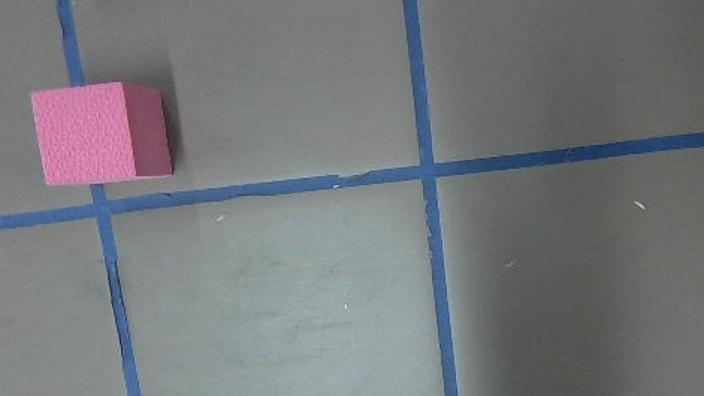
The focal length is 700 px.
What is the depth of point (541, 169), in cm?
49.7
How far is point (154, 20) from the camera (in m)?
0.488
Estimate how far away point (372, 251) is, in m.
0.511
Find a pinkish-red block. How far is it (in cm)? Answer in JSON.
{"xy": [100, 132], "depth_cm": 44.4}
